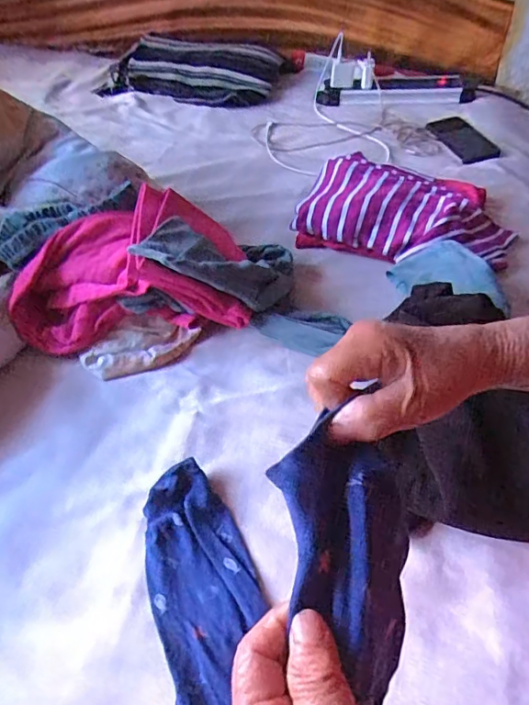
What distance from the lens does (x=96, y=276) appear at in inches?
25.36

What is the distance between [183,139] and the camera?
106.2 centimetres

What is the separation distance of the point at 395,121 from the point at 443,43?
299 mm

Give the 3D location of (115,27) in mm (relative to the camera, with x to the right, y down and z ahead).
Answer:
(-413, -898, 1424)

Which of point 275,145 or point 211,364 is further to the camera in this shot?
point 275,145

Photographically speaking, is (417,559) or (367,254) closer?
(417,559)

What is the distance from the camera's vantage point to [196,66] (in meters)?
1.177

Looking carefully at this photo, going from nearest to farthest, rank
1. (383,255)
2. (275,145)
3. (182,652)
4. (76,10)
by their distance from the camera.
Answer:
1. (182,652)
2. (383,255)
3. (275,145)
4. (76,10)

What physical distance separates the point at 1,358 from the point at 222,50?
0.947 meters

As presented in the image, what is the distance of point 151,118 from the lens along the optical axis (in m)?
1.129

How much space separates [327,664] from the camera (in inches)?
8.44

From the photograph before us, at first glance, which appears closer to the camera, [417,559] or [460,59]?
[417,559]

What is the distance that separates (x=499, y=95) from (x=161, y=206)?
34.51 inches

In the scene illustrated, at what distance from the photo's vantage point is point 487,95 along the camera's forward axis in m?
1.128

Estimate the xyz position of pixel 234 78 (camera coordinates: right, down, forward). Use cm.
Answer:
(-6.7, -61.6, 115.7)

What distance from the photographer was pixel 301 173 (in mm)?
953

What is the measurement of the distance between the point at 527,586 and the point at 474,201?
1.917ft

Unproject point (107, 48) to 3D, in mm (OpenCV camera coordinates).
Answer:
(-448, -870, 1472)

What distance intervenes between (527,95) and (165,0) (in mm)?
944

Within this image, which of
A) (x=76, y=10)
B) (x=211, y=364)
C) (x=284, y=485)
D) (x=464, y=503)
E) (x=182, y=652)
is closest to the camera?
(x=284, y=485)

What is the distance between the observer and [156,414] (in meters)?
0.595

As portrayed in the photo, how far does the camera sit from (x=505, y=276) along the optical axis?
0.726m

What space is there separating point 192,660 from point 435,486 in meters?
0.251
